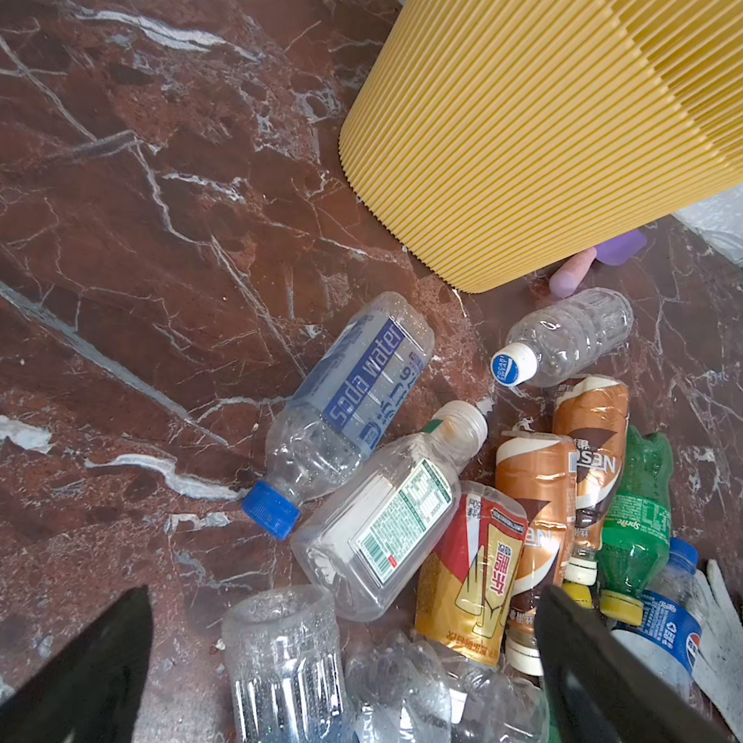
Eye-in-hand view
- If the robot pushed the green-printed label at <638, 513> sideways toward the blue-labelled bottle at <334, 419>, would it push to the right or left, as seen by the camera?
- left
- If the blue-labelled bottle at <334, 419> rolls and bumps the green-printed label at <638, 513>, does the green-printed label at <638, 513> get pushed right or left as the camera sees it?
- right
